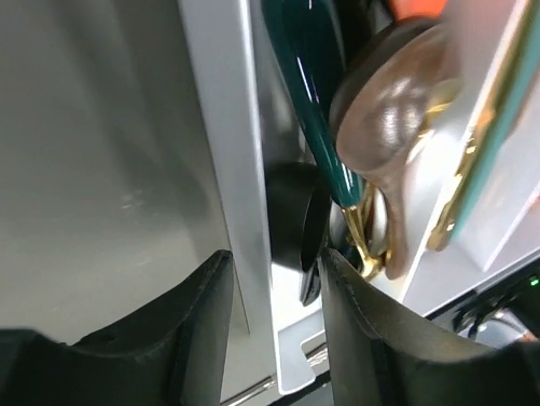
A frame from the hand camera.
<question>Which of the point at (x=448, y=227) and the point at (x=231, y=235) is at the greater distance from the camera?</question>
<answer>point at (x=448, y=227)</answer>
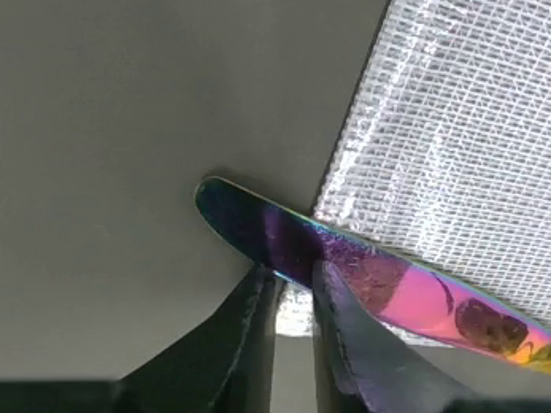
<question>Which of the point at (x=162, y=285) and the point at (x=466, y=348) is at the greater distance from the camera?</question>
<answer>point at (x=466, y=348)</answer>
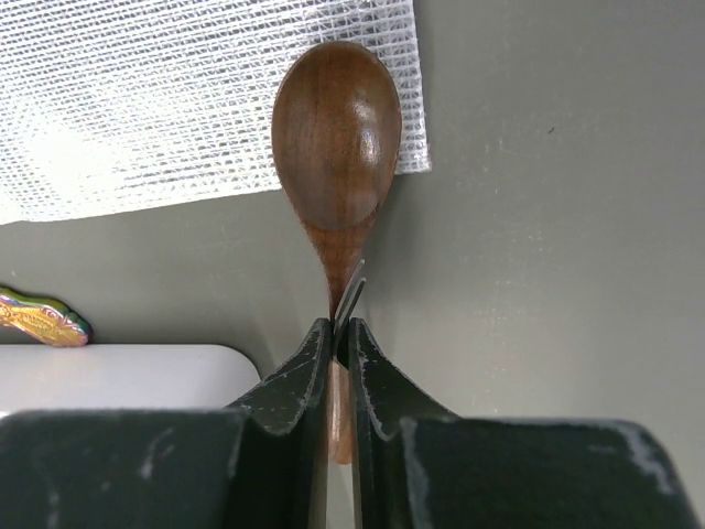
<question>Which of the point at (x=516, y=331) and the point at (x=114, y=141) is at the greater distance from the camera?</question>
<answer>point at (x=516, y=331)</answer>
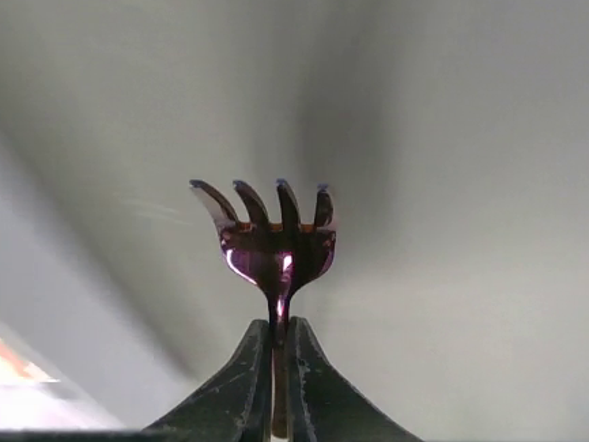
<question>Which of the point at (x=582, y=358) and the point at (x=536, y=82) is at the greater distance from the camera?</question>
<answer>point at (x=582, y=358)</answer>
